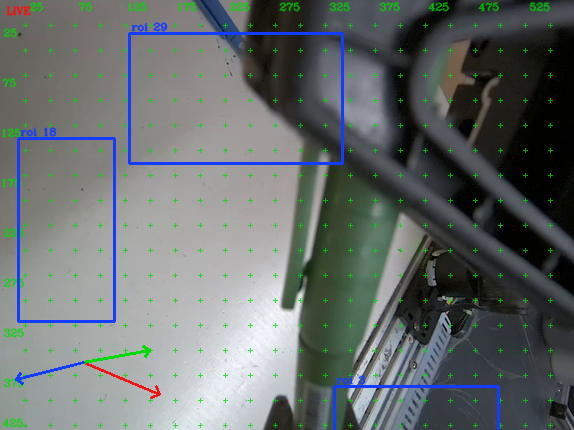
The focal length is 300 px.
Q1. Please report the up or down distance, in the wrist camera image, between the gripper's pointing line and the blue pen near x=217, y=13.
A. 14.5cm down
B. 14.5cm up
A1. B

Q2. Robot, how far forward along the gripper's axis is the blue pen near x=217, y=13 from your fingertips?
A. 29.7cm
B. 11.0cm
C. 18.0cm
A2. A

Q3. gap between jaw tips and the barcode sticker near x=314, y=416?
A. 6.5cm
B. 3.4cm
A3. B

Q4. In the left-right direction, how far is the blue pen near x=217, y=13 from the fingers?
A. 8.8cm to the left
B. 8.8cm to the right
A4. A

